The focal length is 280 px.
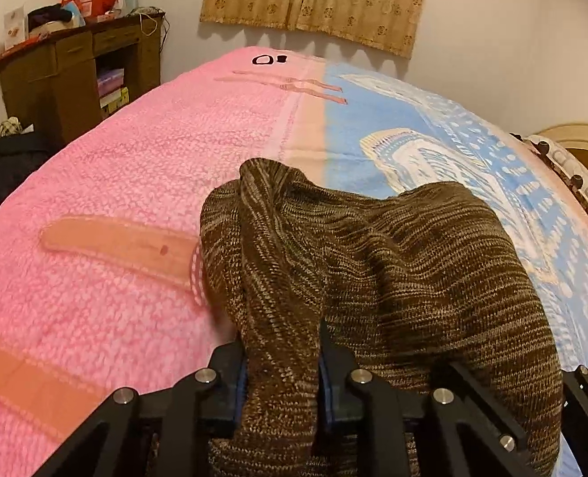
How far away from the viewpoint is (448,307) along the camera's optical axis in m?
0.109

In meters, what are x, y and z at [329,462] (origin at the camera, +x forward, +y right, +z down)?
(0.076, 0.015, 0.082)

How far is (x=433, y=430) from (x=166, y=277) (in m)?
0.155

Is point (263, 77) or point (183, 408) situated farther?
point (263, 77)

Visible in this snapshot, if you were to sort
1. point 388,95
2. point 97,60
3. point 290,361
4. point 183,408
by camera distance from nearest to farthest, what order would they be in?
point 183,408 → point 290,361 → point 388,95 → point 97,60

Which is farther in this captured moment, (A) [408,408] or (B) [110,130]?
(B) [110,130]

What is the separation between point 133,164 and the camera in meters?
0.222

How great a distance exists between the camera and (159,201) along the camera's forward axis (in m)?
0.195

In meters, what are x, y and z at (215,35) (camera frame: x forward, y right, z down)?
(1.535, -0.541, -1.498)

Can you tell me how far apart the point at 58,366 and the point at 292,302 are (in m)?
0.134

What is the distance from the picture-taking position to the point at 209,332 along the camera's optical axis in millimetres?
137

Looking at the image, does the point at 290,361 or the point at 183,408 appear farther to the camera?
the point at 290,361

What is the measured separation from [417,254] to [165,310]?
5.63 inches

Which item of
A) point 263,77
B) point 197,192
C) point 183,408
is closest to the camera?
point 183,408

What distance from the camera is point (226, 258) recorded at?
0.120 metres

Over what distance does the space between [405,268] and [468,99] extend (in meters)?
2.321

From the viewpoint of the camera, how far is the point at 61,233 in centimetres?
15.2

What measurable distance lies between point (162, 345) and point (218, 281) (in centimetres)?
5.2

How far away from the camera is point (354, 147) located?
334mm

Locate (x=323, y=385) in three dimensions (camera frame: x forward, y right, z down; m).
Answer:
(0.075, 0.010, 0.045)

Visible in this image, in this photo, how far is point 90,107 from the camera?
1.051 meters

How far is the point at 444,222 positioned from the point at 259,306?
0.376 ft

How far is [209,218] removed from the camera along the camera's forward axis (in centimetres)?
14.1
